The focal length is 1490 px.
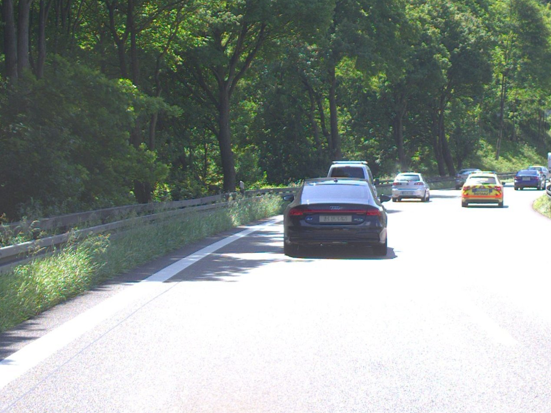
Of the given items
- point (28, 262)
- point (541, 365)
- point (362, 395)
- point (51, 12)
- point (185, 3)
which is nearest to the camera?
point (362, 395)

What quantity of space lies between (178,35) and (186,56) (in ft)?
2.89

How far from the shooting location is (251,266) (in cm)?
2326

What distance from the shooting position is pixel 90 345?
12911mm

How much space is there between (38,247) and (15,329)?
10.6 ft

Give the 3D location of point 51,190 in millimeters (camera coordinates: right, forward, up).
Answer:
(-4575, 30601, 334)

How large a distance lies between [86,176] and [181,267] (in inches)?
411

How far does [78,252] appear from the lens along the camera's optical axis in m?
18.5

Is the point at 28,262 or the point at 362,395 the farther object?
the point at 28,262

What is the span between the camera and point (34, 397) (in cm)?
1008

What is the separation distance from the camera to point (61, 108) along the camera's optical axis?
35.6 m

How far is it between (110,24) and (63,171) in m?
20.8

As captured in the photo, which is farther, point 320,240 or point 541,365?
point 320,240

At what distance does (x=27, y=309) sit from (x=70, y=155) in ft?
52.5

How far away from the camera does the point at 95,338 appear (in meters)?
13.4

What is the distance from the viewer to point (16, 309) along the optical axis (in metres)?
14.5

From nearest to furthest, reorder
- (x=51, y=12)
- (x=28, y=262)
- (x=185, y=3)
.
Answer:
(x=28, y=262), (x=51, y=12), (x=185, y=3)

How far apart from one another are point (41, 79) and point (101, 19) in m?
13.5

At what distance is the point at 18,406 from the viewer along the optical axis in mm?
9607

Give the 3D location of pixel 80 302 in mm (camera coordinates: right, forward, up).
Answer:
(-2192, 16862, -1078)

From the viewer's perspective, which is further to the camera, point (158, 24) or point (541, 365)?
point (158, 24)

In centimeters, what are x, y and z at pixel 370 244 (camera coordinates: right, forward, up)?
(168, 2622, -68)

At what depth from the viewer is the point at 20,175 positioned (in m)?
30.6
